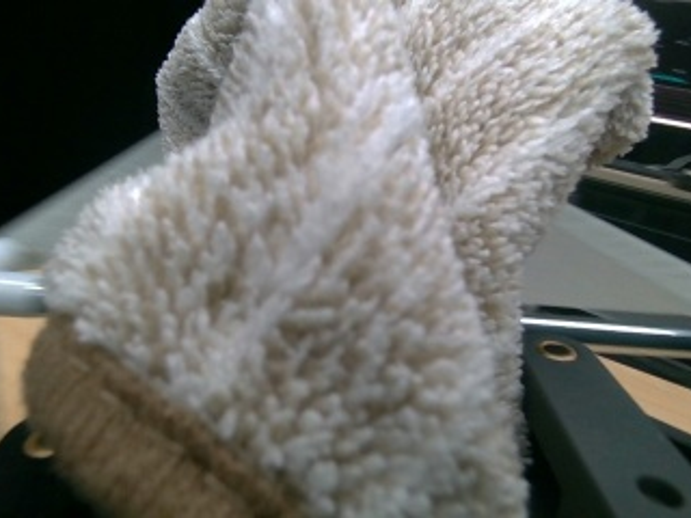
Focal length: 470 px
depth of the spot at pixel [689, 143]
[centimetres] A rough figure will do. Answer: 139
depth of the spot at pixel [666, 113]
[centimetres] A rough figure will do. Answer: 138
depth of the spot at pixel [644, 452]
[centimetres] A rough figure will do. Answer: 6
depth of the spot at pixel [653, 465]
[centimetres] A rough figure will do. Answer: 6
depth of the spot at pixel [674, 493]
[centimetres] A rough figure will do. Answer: 6
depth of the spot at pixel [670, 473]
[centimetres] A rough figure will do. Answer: 6
